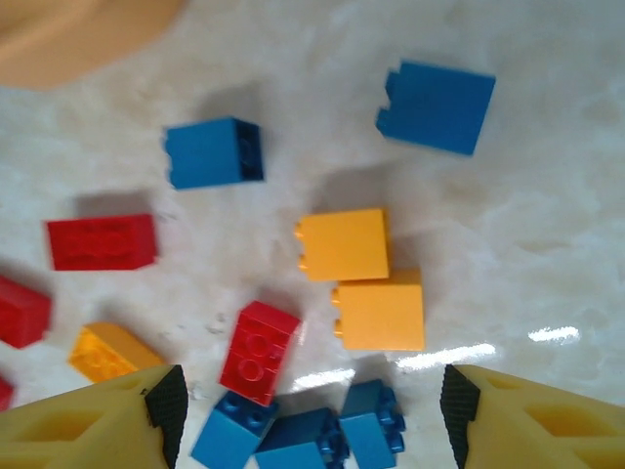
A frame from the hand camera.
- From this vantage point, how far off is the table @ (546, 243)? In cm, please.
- That's 18.2 cm.
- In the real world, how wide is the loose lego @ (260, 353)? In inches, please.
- Probably around 1.3 in.
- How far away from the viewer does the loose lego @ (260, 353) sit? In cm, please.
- The camera is 20.7 cm from the loose lego @ (260, 353).
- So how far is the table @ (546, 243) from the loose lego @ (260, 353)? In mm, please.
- About 154 mm apart.
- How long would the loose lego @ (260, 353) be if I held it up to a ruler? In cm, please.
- That's around 5.2 cm.
